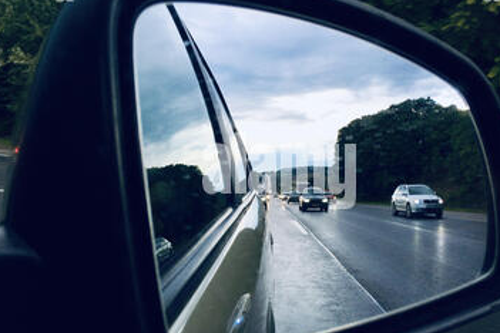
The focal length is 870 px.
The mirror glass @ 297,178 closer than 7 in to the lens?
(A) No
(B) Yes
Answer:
(A)
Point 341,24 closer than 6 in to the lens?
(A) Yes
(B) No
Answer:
(B)
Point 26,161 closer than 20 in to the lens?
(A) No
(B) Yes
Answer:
(B)
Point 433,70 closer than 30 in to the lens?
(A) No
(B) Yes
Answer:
(B)
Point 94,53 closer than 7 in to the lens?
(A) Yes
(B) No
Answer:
(B)
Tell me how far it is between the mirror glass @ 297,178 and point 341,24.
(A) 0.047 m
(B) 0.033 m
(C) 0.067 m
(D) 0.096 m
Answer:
(C)
